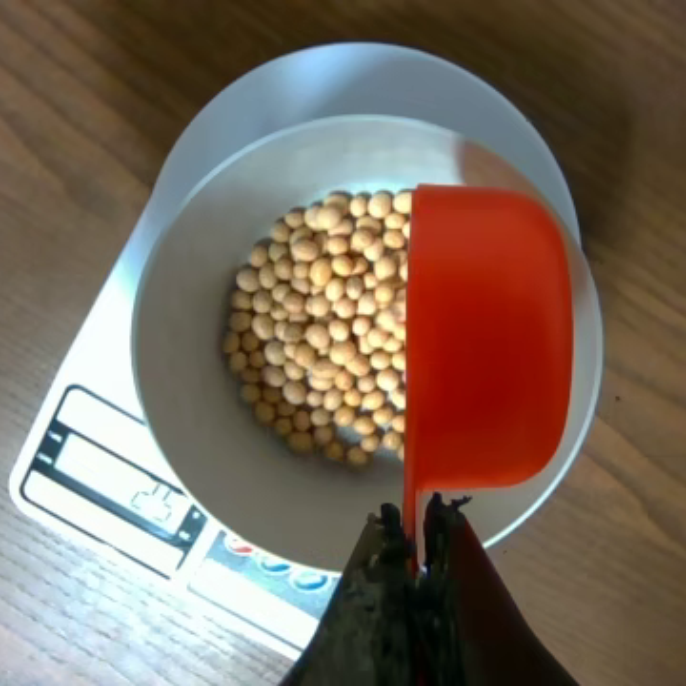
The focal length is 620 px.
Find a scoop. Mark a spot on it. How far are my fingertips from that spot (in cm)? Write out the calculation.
Where the fingertips would meet: at (396, 566), depth ≈ 9.5 cm
Scoop: at (490, 302), depth ≈ 10.6 cm
Ahead = object depth − fingertip depth = 10.6 − 9.5 = 1.1 cm
Right of the fingertips ≈ 1.6 cm
Down from the fingertips ≈ -4.1 cm
Straight-line distance = √(ahead² + right² + down²) = √(1.1² + 1.6² + (-4.1)²) = 4.5 cm
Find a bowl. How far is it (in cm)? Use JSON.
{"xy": [292, 502], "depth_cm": 18.3}
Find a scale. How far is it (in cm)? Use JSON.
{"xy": [96, 486], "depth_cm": 23.1}
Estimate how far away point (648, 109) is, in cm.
22.9
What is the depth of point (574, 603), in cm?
25.9
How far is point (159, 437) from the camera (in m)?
0.16
